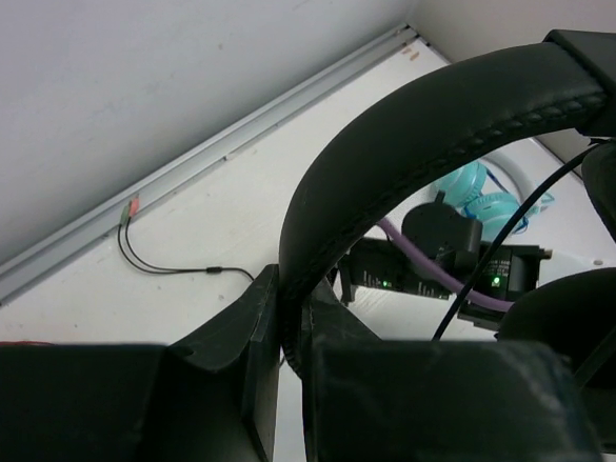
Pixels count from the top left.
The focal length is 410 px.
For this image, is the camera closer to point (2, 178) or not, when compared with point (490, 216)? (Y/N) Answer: Y
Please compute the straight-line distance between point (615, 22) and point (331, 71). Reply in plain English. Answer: It's about 459 mm.
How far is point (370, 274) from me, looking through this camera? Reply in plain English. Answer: Point (370, 274) sits about 439 mm away.
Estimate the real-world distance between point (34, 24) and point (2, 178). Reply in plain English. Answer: Roughly 186 mm in a straight line.
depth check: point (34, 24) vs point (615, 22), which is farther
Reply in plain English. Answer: point (615, 22)
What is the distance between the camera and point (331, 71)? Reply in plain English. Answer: The depth is 770 mm.
